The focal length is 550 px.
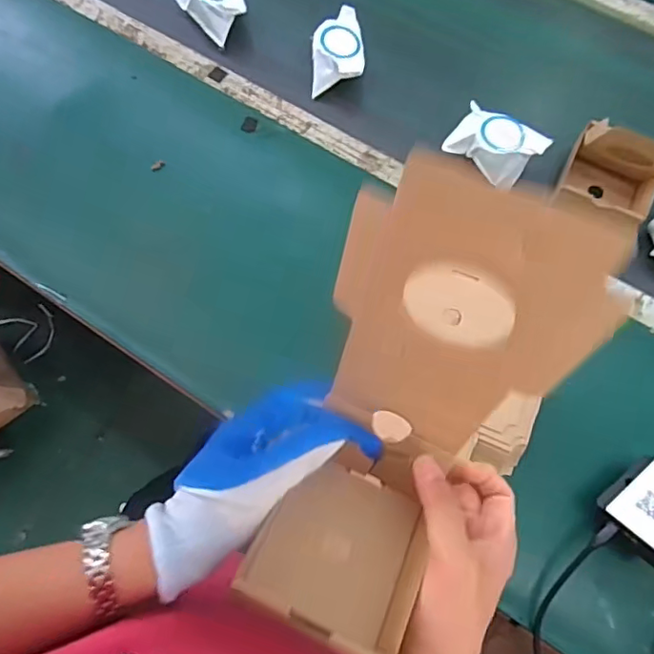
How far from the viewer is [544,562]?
0.567 meters

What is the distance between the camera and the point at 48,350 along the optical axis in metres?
1.357

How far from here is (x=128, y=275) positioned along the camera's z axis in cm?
64.0

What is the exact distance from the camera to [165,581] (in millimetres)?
313

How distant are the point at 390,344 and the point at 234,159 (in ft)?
1.548

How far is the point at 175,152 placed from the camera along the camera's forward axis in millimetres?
688

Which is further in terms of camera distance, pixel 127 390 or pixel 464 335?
pixel 127 390

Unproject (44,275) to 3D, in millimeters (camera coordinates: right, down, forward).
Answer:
(-321, -59, 607)

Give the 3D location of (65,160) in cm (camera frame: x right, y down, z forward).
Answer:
(-32.4, -20.6, 65.8)

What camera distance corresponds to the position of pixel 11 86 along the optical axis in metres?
0.685

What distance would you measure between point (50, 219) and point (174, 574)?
0.480 meters

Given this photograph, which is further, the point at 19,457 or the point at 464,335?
the point at 19,457

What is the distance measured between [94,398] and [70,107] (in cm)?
79.7

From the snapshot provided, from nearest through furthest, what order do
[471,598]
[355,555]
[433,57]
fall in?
1. [471,598]
2. [355,555]
3. [433,57]

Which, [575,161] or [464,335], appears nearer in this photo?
[464,335]

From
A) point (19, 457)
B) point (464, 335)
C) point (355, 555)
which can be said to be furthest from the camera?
point (19, 457)

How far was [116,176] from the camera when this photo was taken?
66.7 cm

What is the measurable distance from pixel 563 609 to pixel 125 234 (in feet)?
1.990

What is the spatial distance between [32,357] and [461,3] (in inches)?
47.91

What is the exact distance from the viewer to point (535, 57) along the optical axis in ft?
2.739

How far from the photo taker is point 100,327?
606mm

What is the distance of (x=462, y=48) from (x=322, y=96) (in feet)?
0.820

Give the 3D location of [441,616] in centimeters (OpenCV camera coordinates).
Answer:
(6.3, 15.8, 31.2)
